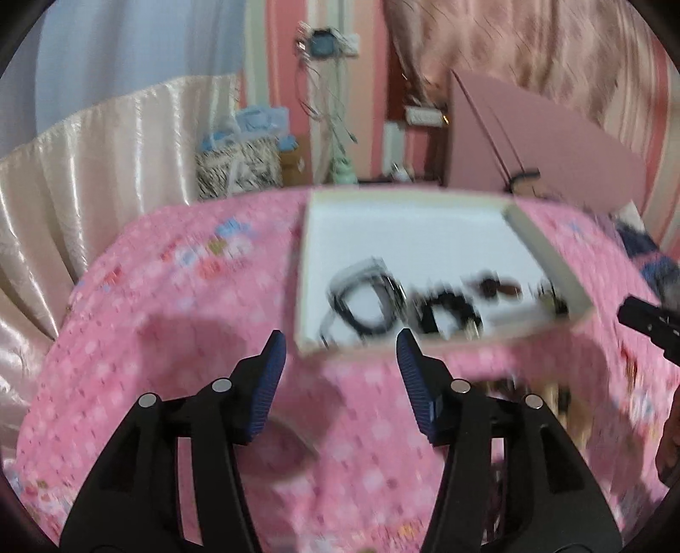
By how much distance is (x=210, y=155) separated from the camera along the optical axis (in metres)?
0.545

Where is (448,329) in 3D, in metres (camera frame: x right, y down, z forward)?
(0.099, 0.052, 0.221)

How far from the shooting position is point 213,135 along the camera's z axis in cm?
68.0

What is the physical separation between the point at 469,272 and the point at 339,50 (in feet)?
2.929

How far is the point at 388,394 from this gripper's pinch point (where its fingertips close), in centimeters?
8.6

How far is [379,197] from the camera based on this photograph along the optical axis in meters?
0.359

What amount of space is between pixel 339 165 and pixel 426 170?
382mm

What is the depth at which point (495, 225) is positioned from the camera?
1.161ft

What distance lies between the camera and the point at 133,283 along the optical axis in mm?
247

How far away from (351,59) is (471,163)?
1.976 feet

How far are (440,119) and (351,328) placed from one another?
0.970 m

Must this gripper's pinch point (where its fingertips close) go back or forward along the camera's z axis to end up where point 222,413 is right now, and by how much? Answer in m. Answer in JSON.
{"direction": "back", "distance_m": 0.068}

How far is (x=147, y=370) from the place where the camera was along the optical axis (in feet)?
0.575

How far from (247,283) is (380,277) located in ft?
0.449

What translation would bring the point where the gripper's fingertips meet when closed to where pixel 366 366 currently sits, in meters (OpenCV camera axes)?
(0.021, 0.041, 0.069)

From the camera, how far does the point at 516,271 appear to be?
0.282m

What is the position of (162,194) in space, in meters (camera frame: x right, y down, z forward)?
(-0.361, -0.158, 0.431)

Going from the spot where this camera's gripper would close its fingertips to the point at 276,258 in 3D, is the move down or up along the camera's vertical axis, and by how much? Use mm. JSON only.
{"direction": "up", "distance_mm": 50}

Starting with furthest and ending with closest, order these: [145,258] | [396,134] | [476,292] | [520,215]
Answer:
[396,134], [520,215], [145,258], [476,292]

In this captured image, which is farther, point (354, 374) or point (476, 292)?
point (476, 292)

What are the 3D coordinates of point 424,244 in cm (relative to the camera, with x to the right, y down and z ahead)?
(10.6, -3.4, 31.6)

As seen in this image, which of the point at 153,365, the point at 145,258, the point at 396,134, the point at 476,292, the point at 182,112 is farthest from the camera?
the point at 396,134

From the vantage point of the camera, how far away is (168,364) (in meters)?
0.186

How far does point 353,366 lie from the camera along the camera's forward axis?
0.656 feet

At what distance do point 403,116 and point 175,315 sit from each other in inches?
39.96

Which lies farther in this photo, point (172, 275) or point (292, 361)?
point (172, 275)

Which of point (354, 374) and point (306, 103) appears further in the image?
point (306, 103)
